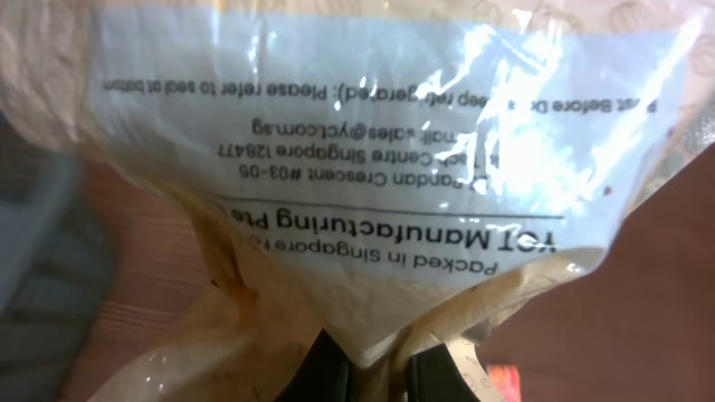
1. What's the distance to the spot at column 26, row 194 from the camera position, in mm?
Roughly 430 mm
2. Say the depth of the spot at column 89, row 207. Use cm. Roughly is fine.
Roughly 49 cm
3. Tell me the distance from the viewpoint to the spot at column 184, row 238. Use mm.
Roughly 513 mm
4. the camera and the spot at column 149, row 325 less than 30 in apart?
Yes
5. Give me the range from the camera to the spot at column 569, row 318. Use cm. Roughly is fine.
Roughly 57 cm
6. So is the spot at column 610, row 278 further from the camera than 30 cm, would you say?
Yes
